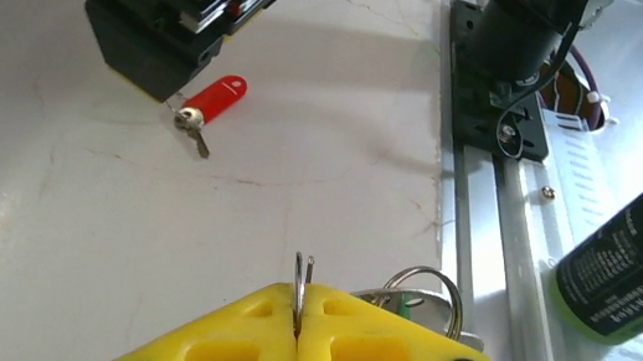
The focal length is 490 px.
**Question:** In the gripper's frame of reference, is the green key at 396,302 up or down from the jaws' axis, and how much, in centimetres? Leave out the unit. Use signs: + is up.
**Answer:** -10.7

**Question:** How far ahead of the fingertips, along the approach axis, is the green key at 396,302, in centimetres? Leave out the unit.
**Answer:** 10.9

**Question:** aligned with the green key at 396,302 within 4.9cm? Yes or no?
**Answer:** no

